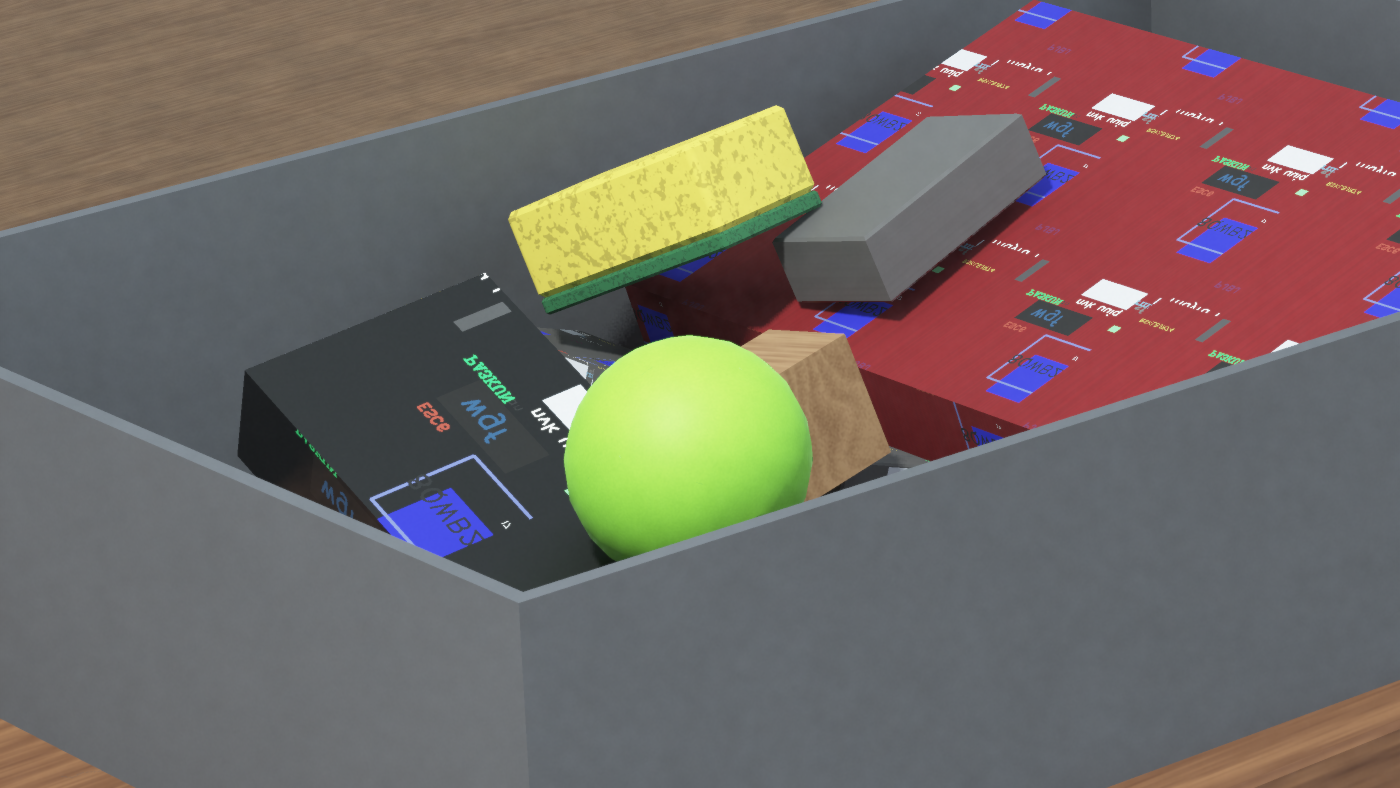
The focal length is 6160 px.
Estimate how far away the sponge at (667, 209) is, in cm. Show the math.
Real size ≈ 10.3 cm
Edge pixels: (526, 264), (803, 157)
Size in the image = √((803 − 526)² + (264 − 157)²) = 297 px
Distance = focal length × real size ÷ size in the image = 6160 × 10.3 ÷ 297 = 213.6 cm
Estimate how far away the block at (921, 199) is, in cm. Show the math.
Real size ≈ 10.0 cm
Edge pixels: (797, 298), (1023, 118)
Size in the image = √((1023 − 797)² + (298 − 118)²) = 289 px
Distance = focal length × real size ÷ size in the image = 6160 × 10.0 ÷ 289 = 213.1 cm
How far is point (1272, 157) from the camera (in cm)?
211.8
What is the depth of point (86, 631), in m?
1.915
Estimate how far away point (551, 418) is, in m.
1.940
